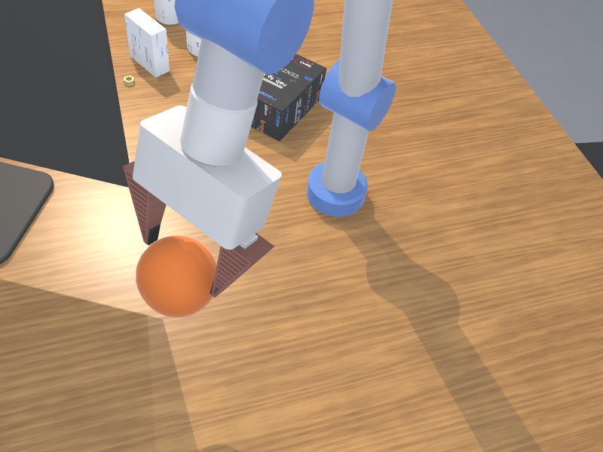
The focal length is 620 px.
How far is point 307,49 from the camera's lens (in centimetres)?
117.0

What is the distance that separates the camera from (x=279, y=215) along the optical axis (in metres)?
0.92

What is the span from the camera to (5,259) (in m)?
0.82

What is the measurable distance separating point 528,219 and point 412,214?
182 mm

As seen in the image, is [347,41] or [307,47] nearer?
[347,41]

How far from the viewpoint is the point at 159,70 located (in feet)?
3.51

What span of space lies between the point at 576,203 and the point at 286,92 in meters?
0.50

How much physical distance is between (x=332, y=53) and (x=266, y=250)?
2.334ft

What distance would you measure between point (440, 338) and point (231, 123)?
46.8 centimetres

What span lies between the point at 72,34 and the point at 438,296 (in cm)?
56.0

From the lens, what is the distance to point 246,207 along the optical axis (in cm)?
50.3

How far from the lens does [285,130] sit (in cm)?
100.9

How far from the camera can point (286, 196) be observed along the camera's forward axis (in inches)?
36.98

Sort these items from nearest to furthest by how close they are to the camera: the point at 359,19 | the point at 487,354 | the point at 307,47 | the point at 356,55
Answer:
the point at 359,19 → the point at 356,55 → the point at 487,354 → the point at 307,47

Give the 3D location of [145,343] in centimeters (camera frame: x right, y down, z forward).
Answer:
(-19.4, 14.5, 76.9)

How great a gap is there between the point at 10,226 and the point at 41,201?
56 mm

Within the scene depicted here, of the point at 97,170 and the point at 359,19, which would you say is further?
the point at 97,170

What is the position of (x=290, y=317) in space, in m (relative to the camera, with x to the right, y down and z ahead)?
(-0.014, 0.120, 0.812)

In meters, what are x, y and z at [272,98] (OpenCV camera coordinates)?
(-0.046, -0.201, 0.975)

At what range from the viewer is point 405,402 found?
2.479ft

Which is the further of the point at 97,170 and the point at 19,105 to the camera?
the point at 97,170

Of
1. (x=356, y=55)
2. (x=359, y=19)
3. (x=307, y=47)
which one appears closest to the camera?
(x=359, y=19)

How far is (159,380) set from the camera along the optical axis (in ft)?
2.43
